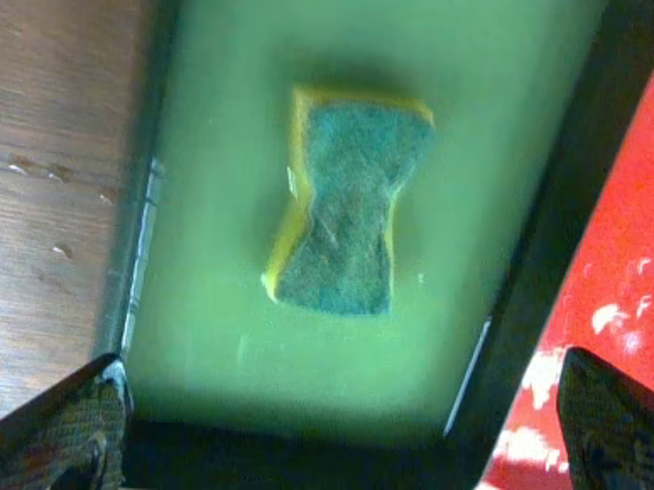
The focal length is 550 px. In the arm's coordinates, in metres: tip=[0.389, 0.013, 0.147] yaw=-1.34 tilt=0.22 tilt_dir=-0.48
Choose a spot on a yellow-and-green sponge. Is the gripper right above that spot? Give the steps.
Yellow-and-green sponge: pixel (347, 203)
Going straight down, the gripper lands at: (298, 174)
Gap right in the image: about 0.020 m
Gap up in the image: about -0.011 m
Image right, in the arm's axes = (cos(yaw), sin(yaw)) = (cos(-1.34), sin(-1.34)) = (0.229, -0.973)
Image up, in the arm's axes = (-sin(yaw), cos(yaw)) = (0.973, 0.229)
Move = gap right * image right + gap up * image up = 0.020 * (0.229, -0.973) + (-0.011) * (0.973, 0.229) = (-0.006, -0.022) m
Goal = tip + move = (0.389, 0.013) + (-0.006, -0.022) = (0.383, -0.009) m
Distance to move = sqrt((-0.006)^2 + (-0.022)^2) = 0.023 m
Lined up (within 0.02 m)? 0.023 >= 0.02, so no
